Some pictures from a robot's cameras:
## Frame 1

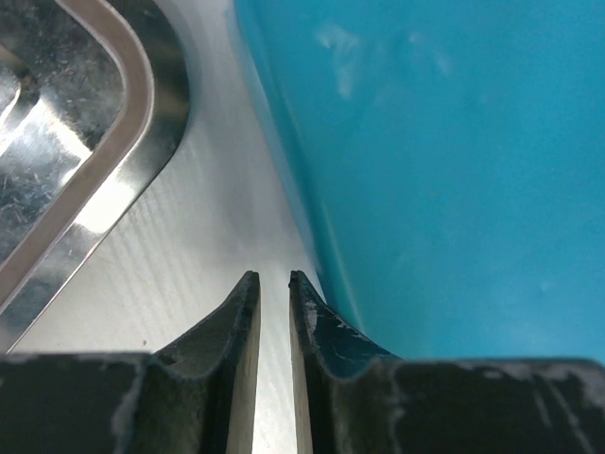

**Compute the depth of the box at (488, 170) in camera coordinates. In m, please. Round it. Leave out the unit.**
0.14

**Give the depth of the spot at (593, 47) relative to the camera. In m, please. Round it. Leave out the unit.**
0.13

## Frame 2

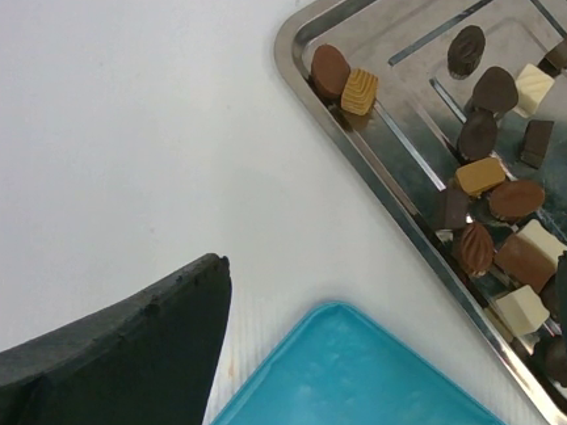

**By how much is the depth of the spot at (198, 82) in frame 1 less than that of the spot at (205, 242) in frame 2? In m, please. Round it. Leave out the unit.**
0.25

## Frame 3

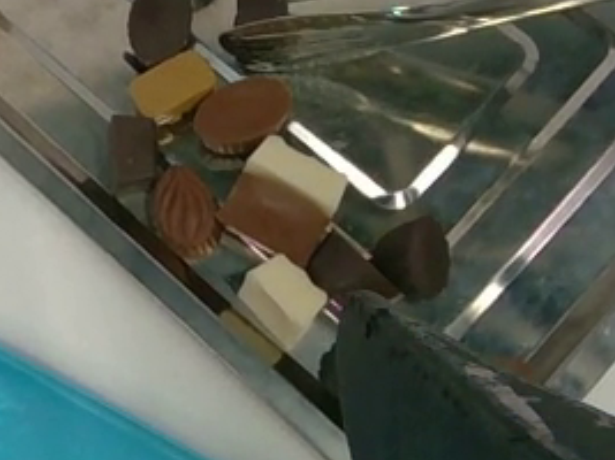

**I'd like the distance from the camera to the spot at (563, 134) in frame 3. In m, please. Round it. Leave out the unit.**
0.40

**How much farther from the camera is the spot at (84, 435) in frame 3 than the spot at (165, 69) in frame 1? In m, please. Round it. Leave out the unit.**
0.23

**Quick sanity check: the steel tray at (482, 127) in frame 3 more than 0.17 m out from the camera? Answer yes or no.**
yes

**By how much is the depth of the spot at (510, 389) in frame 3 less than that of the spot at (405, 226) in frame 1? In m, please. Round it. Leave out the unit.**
0.04

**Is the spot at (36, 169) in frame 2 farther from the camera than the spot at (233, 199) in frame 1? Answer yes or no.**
yes

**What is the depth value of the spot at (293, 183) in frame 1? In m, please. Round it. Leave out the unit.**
0.15

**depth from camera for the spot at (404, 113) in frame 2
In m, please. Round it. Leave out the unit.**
0.39

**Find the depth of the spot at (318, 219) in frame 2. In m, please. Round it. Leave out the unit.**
0.38

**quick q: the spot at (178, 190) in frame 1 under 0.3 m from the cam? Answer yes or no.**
yes

